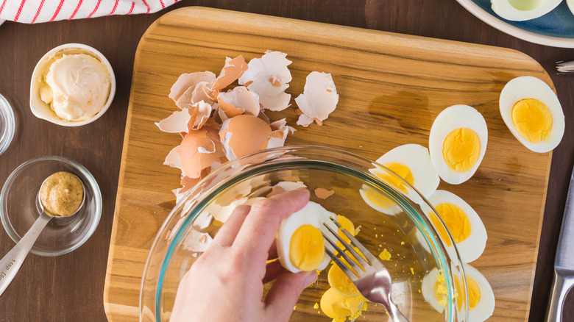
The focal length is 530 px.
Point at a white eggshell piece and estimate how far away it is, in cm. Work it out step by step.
Location: (317, 97)
Edges: (305, 123), (325, 73)
Size in pixels = sqrt((325 - 305)^2 + (123 - 73)^2) = 54 px
True size: about 4.2 cm
Distance = focal length * true size / size in pixels = 530 * 4.2 / 54 = 41.2 cm
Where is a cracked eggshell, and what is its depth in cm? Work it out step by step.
Location: (269, 79)
Edges: (265, 53), (275, 110)
Size in pixels = sqrt((275 - 265)^2 + (110 - 53)^2) = 58 px
True size: about 4.4 cm
Distance = focal length * true size / size in pixels = 530 * 4.4 / 58 = 40.2 cm
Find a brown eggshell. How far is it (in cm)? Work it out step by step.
Location: (245, 134)
Edges: (219, 137), (270, 132)
Size in pixels = sqrt((270 - 219)^2 + (137 - 132)^2) = 51 px
True size: about 3.6 cm
Distance = focal length * true size / size in pixels = 530 * 3.6 / 51 = 37.4 cm
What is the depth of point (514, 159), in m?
0.41
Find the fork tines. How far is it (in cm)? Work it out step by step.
Location: (352, 262)
Edges: (326, 223), (362, 272)
Size in pixels = sqrt((362 - 326)^2 + (272 - 223)^2) = 61 px
True size: about 4.0 cm
Distance = focal length * true size / size in pixels = 530 * 4.0 / 61 = 34.8 cm
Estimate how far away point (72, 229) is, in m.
0.43
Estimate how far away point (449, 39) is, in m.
0.42
